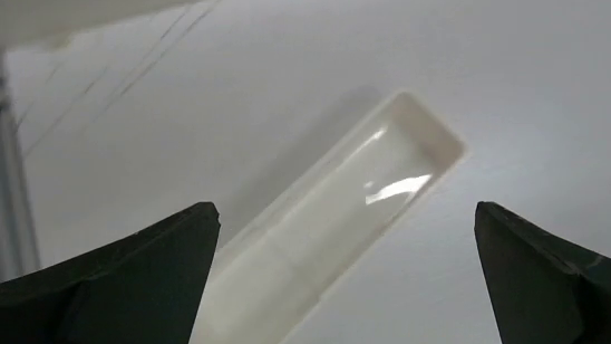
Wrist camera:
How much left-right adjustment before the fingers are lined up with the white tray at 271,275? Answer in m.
0.084 m to the left.
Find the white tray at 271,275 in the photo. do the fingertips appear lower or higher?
Higher.
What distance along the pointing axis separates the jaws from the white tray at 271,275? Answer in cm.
Approx. 11.1 cm.
